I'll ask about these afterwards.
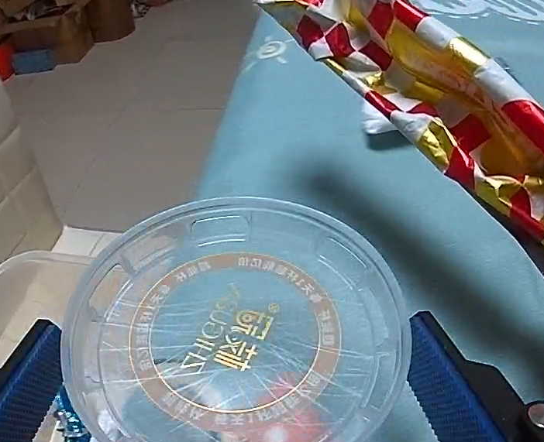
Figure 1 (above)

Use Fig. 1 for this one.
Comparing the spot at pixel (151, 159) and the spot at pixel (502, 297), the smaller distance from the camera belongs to the spot at pixel (502, 297).
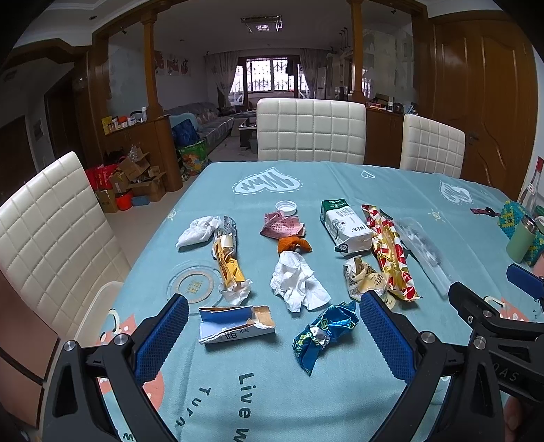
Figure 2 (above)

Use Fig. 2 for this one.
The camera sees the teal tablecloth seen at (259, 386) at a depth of 160mm.
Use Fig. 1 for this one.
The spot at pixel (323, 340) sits 124mm from the camera.
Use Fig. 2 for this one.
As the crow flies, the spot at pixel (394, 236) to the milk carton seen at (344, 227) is 85mm.
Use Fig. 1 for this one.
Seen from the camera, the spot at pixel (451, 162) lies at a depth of 136mm.
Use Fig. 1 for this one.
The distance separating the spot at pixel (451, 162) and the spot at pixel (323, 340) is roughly 64mm.
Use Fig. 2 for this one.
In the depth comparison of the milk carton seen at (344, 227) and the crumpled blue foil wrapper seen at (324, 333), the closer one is the crumpled blue foil wrapper.
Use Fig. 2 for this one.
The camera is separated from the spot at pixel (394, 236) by 293mm.
